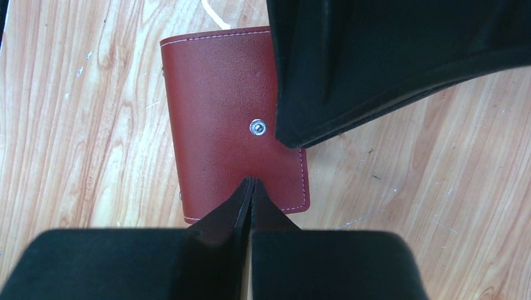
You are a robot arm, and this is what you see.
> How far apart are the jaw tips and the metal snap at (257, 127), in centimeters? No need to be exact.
about 3 cm
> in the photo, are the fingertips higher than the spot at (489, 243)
yes
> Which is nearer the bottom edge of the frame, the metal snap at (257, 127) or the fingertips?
the fingertips
